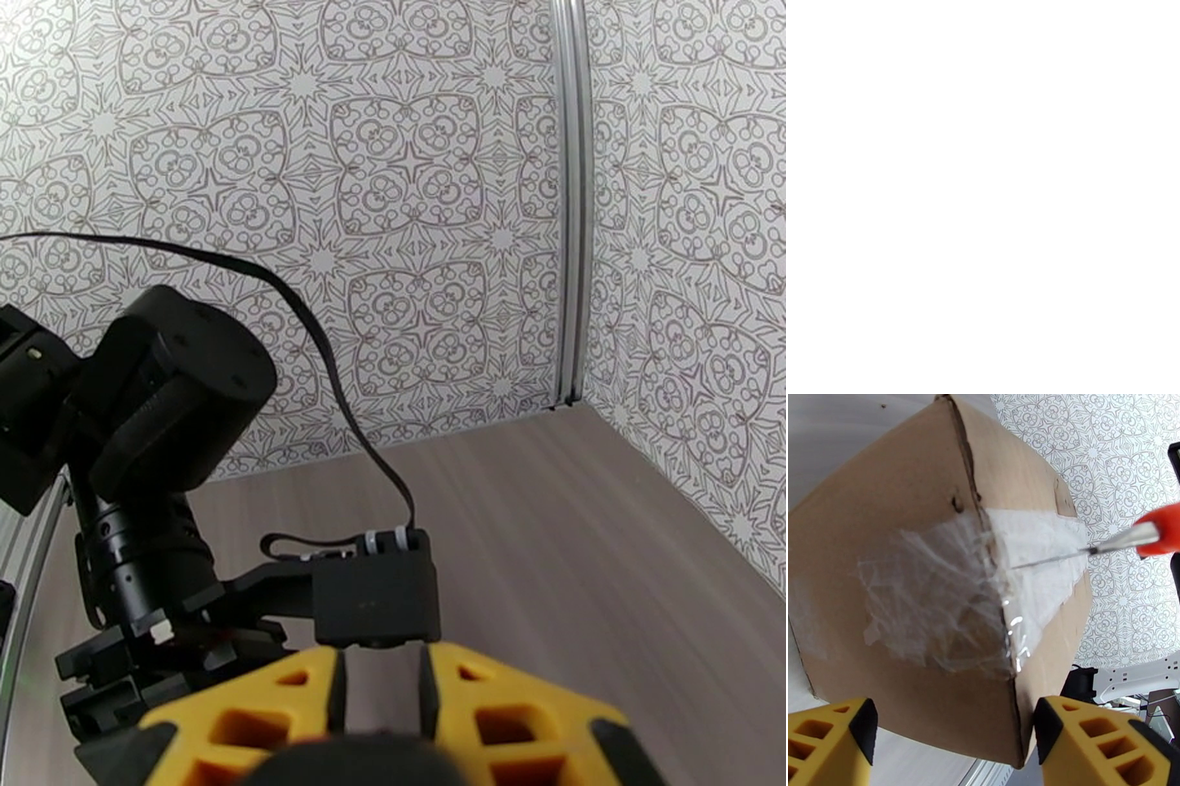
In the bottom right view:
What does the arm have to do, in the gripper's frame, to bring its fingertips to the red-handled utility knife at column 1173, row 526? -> right by 5 cm, then up by 7 cm, then back by 1 cm
